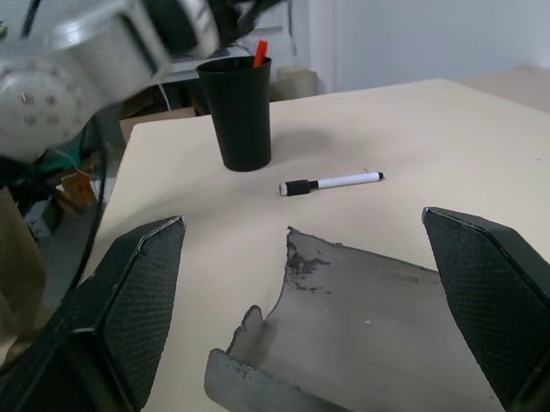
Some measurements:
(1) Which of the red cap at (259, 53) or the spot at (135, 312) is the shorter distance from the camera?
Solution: spot at (135, 312)
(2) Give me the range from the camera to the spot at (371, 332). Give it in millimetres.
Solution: 201
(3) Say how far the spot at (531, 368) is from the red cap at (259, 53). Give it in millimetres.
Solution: 355
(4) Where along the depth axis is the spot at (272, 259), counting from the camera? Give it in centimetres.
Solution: 26.7
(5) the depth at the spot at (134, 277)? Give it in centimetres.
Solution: 6.6
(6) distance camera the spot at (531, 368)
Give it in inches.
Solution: 2.4
